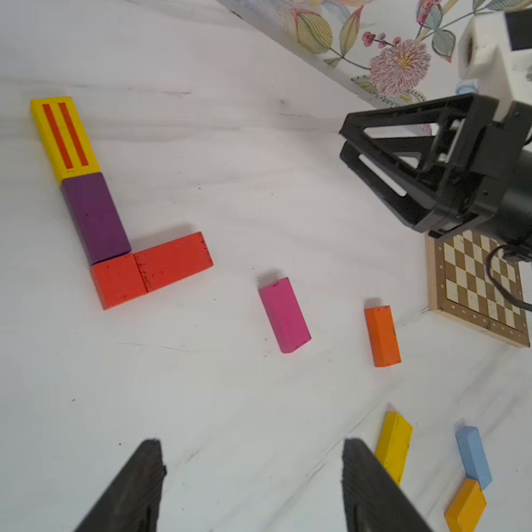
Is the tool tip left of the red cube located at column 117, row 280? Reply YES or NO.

NO

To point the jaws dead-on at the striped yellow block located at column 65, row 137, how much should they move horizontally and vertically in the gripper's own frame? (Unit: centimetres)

13.6 cm to the left; 4.2 cm up

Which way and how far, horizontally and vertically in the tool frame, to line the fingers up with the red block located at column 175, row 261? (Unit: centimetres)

6.1 cm to the left; 4.4 cm down

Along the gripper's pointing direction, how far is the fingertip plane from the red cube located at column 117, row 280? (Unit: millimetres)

160 mm

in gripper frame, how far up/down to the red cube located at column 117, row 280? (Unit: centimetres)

4.2 cm down

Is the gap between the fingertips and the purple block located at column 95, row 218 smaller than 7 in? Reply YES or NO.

NO

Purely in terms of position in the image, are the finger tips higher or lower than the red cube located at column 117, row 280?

lower

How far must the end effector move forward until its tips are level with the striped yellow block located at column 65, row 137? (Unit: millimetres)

207 mm

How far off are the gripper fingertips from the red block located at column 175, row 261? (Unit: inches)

8.1 in

